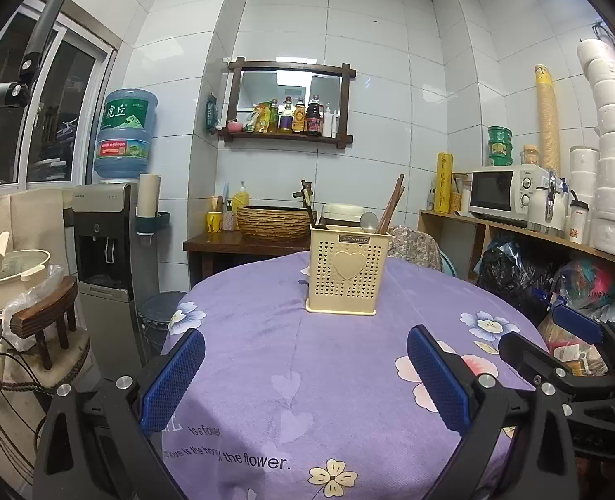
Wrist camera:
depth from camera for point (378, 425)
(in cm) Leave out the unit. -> 20.2
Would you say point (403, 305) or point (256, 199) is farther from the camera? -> point (256, 199)
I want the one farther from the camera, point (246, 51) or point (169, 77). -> point (246, 51)
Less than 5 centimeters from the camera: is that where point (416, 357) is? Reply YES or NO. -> NO.
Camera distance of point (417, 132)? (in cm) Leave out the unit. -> 139.6
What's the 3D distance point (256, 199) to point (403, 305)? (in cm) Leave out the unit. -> 112.8
